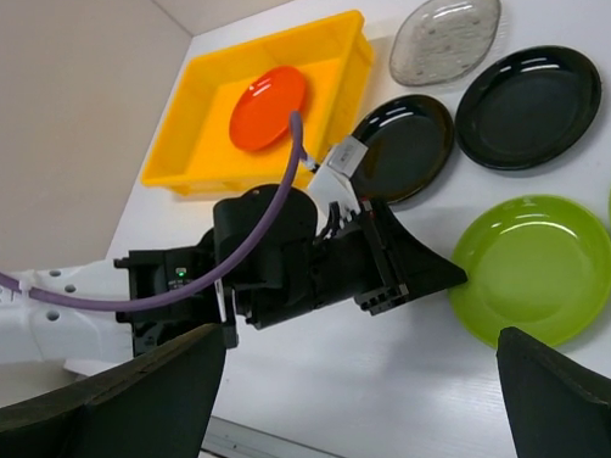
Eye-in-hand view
Prompt: The lime green plate at [538, 257] would linger in the frame longest under a pan in which direction, right or left?
Response: right

Prompt: To move the black plate at [527, 109] off the picture by the shortest route, should it be slid left or right?
Response: right

Prompt: From which side should air be blown at the black plate at [527, 109] to move it away from the photo's middle, right or left?
Response: left

